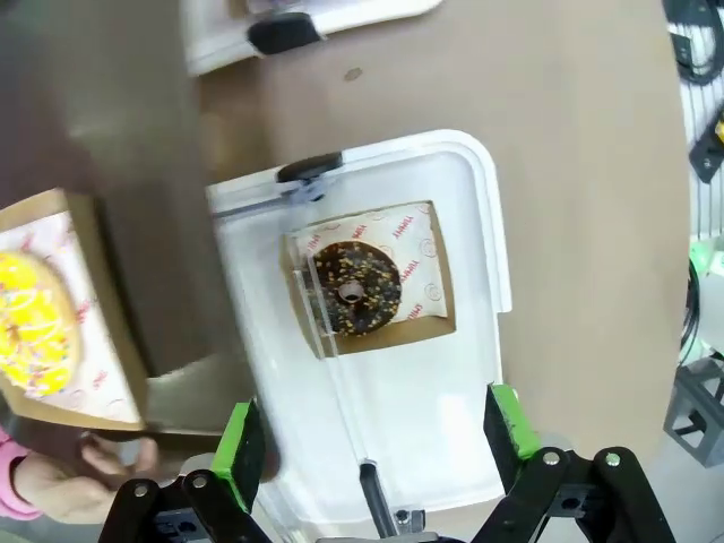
Q1. Considering the gripper fingers open to 1 inch, is the chocolate donut at x=360, y=283 narrow enough to fit between them?
(A) No
(B) Yes
A1. A

Q2. Express, in the camera's frame, the shift needed to bring the chocolate donut at x=360, y=283 to the location of the brown card box at x=423, y=328: left/right, up/down, forward/back.
(A) 2.4 inches right; 1.7 inches up; 0.9 inches forward
(B) 2.4 inches right; 1.7 inches down; 0.9 inches forward
(C) 2.4 inches left; 1.7 inches down; 0.9 inches forward
(D) 2.4 inches left; 1.7 inches up; 0.9 inches forward
A2. B

